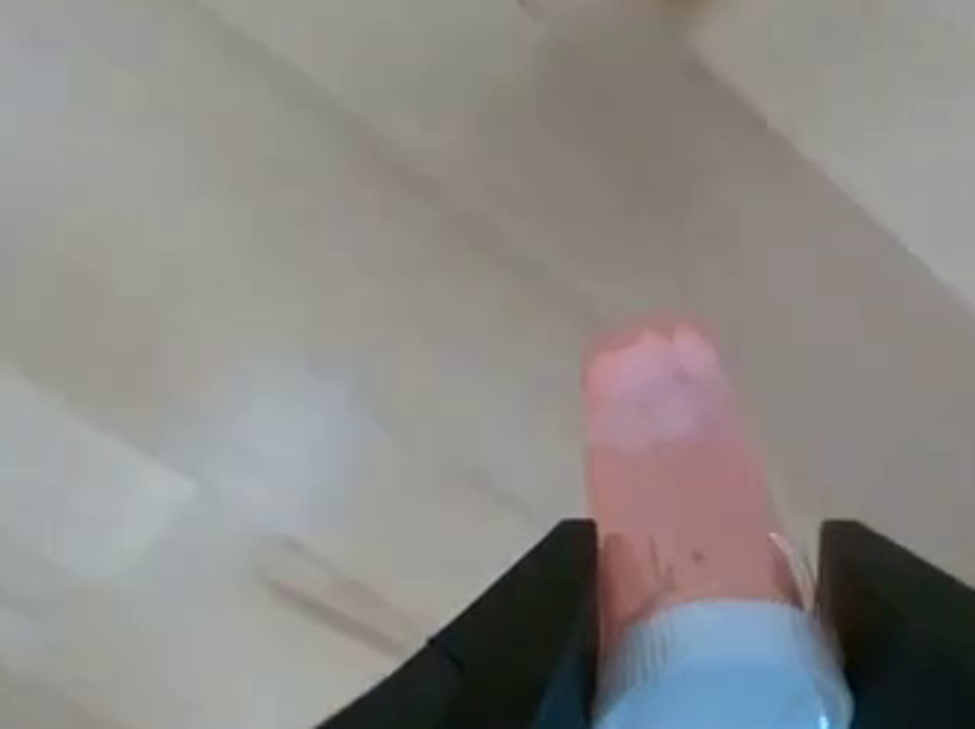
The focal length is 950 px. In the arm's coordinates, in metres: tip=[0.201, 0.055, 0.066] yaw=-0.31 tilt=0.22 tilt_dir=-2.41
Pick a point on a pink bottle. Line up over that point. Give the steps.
Pink bottle: pixel (671, 537)
Where the gripper would land: (715, 560)
Error right in the image ≈ -0.005 m
Error up in the image ≈ 0.008 m
Image right, in the arm's axes = (cos(yaw), sin(yaw)) = (cos(-0.31), sin(-0.31)) = (0.952, -0.305)
Image up, in the arm's axes = (-sin(yaw), cos(yaw)) = (0.305, 0.952)
Move = error right × image right + error up × image up = -0.005 × (0.952, -0.305) + 0.008 × (0.305, 0.952) = (-0.002, 0.009) m
Goal = tip + move = (0.201, 0.055) + (-0.002, 0.009) = (0.199, 0.064) m
Length of the move = √((-0.002)² + 0.009²) = 0.009 m
Lined up to begin with (within 0.02 m)? 0.009 < 0.02, so yes
